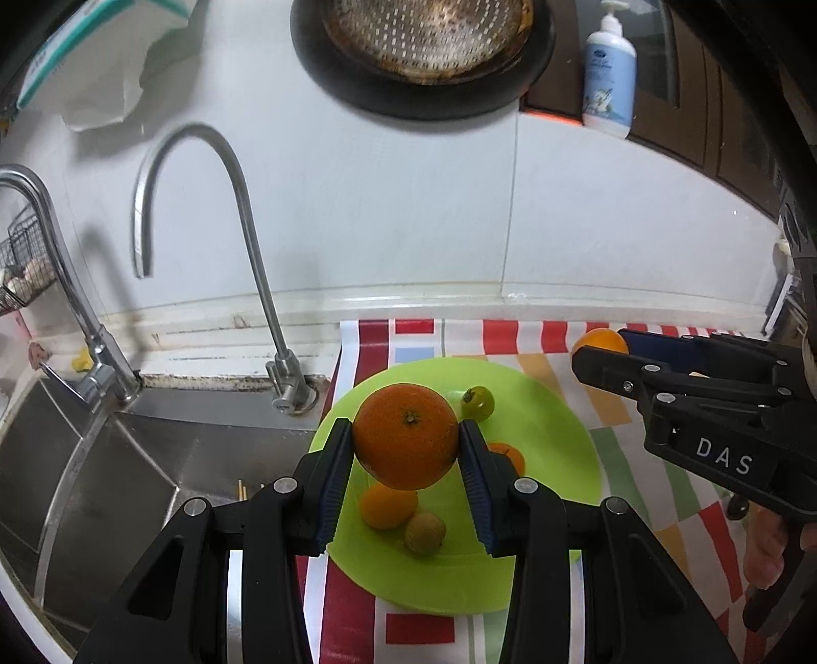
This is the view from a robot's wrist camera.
(1) Work out how far the large orange at (404, 427) is from the camera's viewpoint. [centimetres] Answer in a sentence.
Solution: In camera coordinates, the large orange at (404, 427) has a depth of 10.0 cm.
(2) What would you say the width of the large orange at (404, 427) is, in centimetres? Answer in a sentence.
Solution: The large orange at (404, 427) is roughly 3.7 cm across.
(3) Work out how far the green plate at (458, 582) is from the large orange at (404, 427). [centimetres] Answer in a sentence.
Solution: The estimated distance from the large orange at (404, 427) to the green plate at (458, 582) is 12.8 cm.
(4) What distance separates the green plate from the camera, in centimetres? Answer in a sentence.
Solution: The green plate lies at roughly 14.8 cm from the camera.
